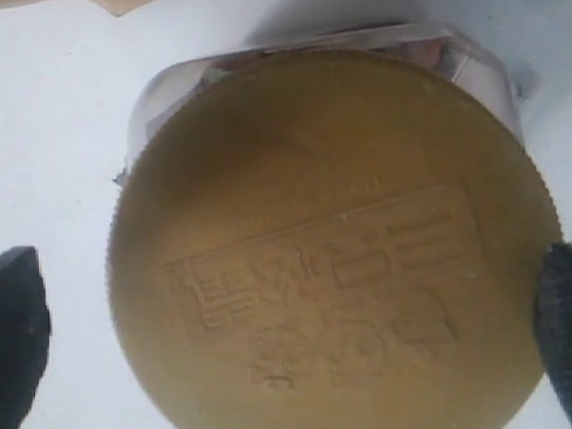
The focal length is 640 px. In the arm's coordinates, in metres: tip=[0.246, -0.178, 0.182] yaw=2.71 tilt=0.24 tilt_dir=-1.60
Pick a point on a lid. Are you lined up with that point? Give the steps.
Lid: pixel (325, 254)
Spot straight below the gripper: (292, 291)
Offset right in the picture: about 0.006 m
Offset up in the picture: about 0.008 m
Picture right, in the arm's axes = (cos(yaw), sin(yaw)) = (cos(2.71), sin(2.71)) = (-0.908, 0.418)
Picture up, in the arm's axes = (-sin(yaw), cos(yaw)) = (-0.418, -0.908)
Move = offset right * picture right + offset up * picture up = 0.006 * (-0.908, 0.418) + 0.008 * (-0.418, -0.908) = (-0.009, -0.005) m
Goal = tip + move = (0.246, -0.178) + (-0.009, -0.005) = (0.237, -0.183) m
Distance to move = sqrt((-0.009)^2 + (-0.005)^2) = 0.010 m
Lined up (within 0.02 m)? 0.010 < 0.02, so yes
